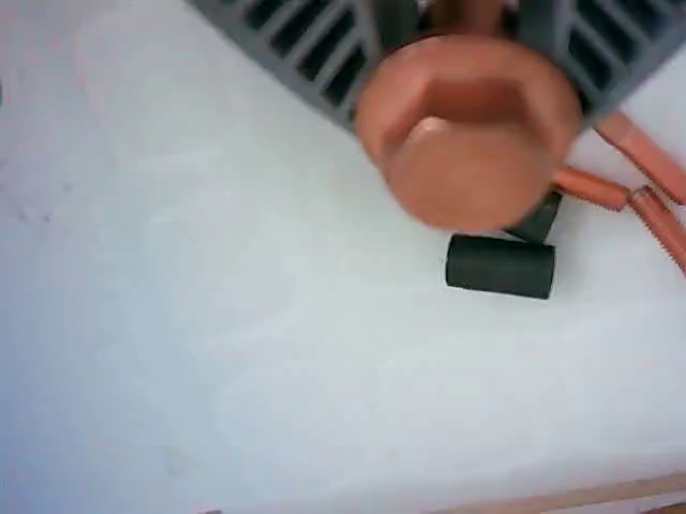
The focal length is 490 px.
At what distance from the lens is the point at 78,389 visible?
251 millimetres

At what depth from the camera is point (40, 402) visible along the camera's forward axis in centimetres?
24.8

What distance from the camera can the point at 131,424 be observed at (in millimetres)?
252

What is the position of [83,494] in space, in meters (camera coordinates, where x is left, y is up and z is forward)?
(0.125, -0.123, 0.246)

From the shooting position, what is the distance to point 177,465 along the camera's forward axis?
25.2cm

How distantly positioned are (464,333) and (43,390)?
0.213m

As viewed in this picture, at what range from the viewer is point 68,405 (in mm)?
250

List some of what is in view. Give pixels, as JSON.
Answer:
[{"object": "copper bolt", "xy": [468, 140]}]

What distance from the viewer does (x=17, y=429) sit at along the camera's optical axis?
246 mm

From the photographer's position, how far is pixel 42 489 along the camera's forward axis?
24.4cm

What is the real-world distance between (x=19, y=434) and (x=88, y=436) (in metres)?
0.033

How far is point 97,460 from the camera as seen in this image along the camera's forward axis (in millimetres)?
249

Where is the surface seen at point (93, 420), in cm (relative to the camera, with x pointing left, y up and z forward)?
(12.1, -8.7, 25.0)
